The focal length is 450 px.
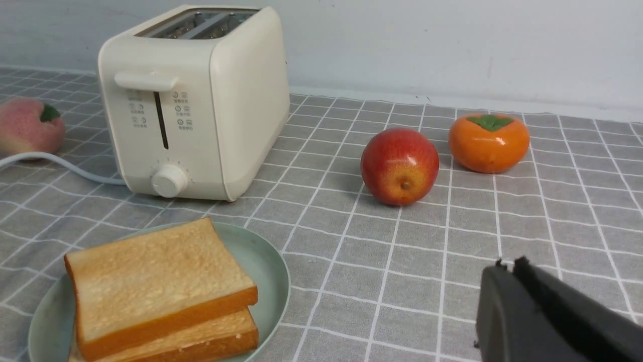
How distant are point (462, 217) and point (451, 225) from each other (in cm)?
2.0

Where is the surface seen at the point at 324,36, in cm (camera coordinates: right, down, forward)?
(-1.1, -24.8, 74.3)

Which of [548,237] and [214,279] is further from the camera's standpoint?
[548,237]

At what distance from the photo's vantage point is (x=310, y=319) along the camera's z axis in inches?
13.86

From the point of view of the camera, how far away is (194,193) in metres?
0.46

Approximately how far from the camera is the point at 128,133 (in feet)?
1.42

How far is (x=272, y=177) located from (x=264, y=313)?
215 mm

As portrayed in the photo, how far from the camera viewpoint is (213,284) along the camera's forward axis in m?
0.33

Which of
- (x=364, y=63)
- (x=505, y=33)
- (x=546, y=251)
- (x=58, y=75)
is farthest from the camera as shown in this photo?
(x=58, y=75)

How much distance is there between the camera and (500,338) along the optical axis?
3.34 inches

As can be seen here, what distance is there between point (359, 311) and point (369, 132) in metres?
0.33

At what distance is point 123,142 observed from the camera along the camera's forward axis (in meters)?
0.44

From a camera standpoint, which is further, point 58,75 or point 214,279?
point 58,75

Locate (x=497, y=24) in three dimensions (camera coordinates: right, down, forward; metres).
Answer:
(0.242, -0.241, 0.669)

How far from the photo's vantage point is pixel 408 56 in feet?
2.38

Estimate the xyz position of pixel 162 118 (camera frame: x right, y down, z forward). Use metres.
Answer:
(-0.155, -0.064, 0.419)

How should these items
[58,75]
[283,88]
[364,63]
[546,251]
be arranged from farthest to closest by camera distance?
[58,75] → [364,63] → [283,88] → [546,251]

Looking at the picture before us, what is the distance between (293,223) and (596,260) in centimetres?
28.1

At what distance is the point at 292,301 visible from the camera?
36.8 cm

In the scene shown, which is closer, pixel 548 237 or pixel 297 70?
pixel 548 237

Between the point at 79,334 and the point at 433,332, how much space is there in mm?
239

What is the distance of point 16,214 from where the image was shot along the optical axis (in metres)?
0.47

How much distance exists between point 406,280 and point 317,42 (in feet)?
1.60
